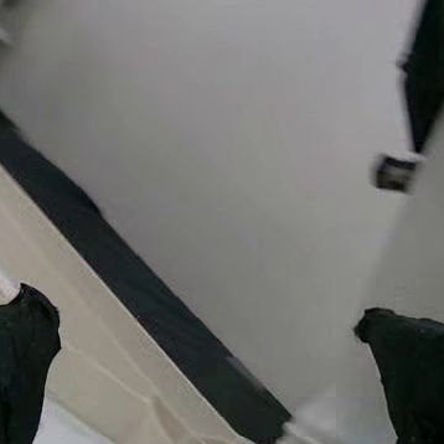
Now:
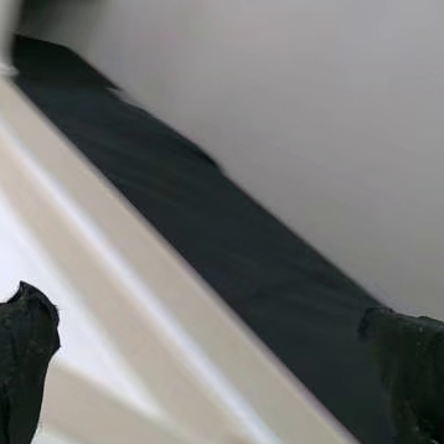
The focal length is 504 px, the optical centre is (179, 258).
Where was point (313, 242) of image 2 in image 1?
[175, 283]
